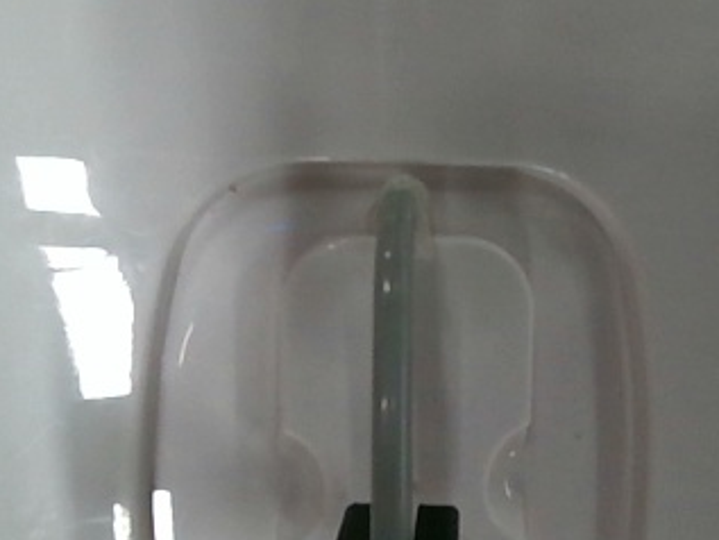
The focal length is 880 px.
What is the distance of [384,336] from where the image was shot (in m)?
0.189

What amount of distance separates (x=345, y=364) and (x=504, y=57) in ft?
0.280

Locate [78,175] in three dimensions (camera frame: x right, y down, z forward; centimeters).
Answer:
(-6.5, -2.2, 21.3)

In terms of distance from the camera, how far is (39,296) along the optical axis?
0.703ft

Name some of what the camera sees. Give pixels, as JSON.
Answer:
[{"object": "clear handle", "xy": [393, 332]}]

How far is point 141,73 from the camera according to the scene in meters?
0.213

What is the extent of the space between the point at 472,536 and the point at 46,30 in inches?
6.29

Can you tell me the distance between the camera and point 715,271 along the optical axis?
0.732 ft

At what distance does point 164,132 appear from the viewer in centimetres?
21.4

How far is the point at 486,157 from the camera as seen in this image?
0.220 metres

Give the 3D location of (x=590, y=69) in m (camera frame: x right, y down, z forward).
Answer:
(0.059, -0.051, 0.218)

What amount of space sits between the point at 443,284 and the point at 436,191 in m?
0.023

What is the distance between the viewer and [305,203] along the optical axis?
0.217m

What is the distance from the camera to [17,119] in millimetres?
211
